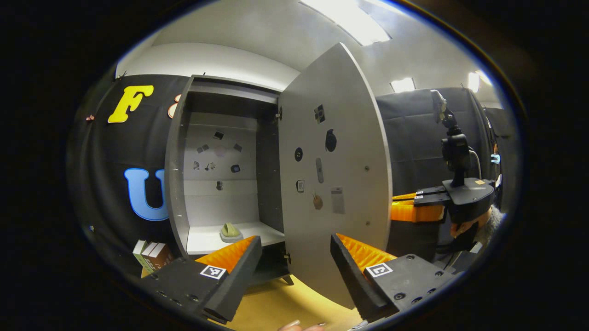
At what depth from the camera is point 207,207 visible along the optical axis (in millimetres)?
565

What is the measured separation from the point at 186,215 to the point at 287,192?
45.4 centimetres

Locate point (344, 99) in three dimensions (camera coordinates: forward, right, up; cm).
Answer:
(26.7, 10.9, 16.4)

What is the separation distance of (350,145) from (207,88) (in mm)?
502

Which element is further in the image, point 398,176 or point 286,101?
point 398,176

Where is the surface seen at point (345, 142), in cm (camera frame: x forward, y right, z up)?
(27.4, 10.3, 5.7)

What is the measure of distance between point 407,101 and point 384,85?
4.759ft

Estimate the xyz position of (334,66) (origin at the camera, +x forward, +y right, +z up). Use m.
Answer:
(0.274, 0.104, 0.287)

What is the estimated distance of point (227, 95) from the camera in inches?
16.96

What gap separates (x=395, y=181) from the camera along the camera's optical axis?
113.1cm

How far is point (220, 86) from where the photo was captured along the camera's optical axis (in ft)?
1.336

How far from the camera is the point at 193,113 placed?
56.0 cm

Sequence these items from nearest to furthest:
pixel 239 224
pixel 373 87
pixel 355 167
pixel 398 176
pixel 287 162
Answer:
pixel 355 167 < pixel 287 162 < pixel 239 224 < pixel 398 176 < pixel 373 87

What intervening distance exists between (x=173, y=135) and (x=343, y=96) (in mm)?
430

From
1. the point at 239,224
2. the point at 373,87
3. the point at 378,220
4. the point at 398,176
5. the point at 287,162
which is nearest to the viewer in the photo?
the point at 378,220

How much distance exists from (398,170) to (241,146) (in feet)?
4.333

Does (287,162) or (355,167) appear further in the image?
(287,162)

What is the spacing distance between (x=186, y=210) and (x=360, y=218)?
649 millimetres

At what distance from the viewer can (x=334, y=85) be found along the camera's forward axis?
0.935 feet

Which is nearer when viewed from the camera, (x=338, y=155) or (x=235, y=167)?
(x=338, y=155)

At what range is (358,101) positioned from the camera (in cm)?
23.8

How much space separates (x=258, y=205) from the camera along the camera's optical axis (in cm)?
69.9

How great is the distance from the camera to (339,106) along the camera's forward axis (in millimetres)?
281
